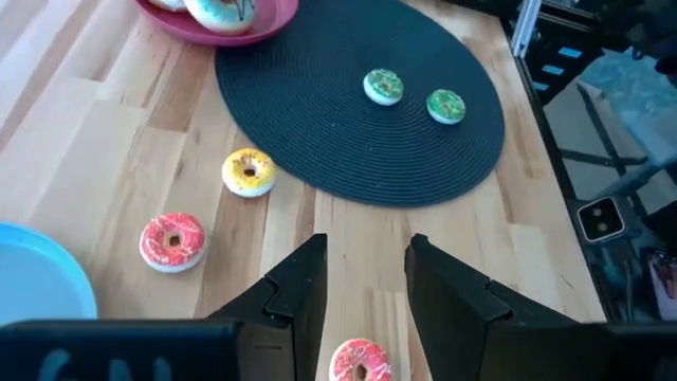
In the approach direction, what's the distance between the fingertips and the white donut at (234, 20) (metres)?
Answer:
Approx. 0.328 m.
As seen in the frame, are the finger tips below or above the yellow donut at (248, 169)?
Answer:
In the frame, the finger tips are below the yellow donut at (248, 169).
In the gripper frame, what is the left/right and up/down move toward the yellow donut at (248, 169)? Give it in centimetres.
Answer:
Move the gripper 9.9 cm left and 3.4 cm down.
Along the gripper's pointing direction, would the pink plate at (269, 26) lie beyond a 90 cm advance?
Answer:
No
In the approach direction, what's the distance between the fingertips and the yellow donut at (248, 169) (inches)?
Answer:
8.5 in more.
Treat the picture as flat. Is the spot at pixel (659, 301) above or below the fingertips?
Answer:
In the picture, the spot at pixel (659, 301) is below the fingertips.
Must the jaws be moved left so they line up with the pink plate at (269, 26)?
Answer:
Yes
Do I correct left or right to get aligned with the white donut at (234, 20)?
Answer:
Left, no doubt.
